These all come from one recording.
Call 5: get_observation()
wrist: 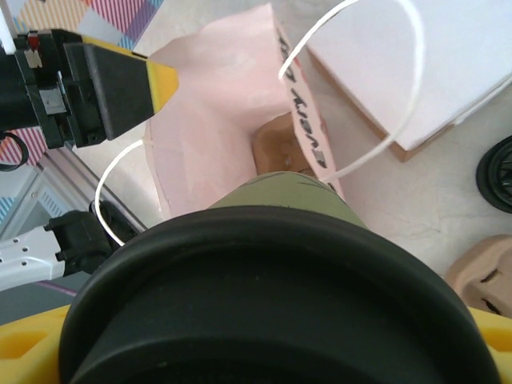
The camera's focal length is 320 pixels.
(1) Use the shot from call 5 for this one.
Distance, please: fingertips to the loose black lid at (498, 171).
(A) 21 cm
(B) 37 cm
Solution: B
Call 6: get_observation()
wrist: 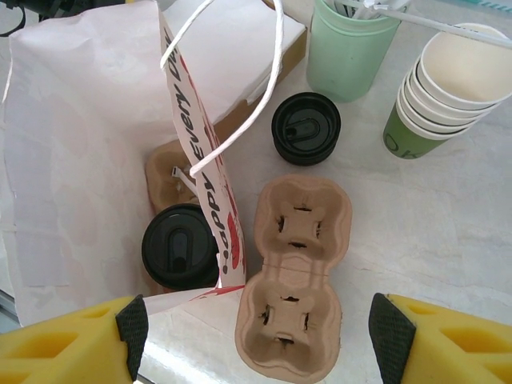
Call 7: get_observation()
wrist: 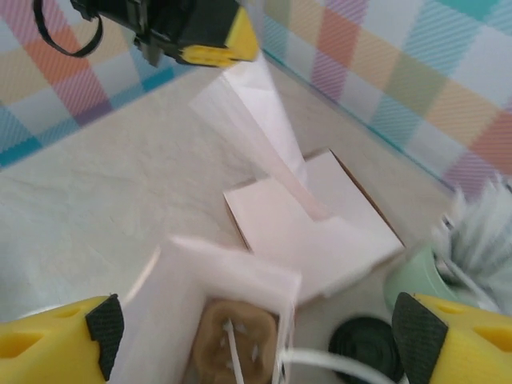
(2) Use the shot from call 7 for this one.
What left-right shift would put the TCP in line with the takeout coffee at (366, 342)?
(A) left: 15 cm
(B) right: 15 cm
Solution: B
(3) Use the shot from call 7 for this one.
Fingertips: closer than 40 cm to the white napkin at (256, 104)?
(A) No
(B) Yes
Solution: B
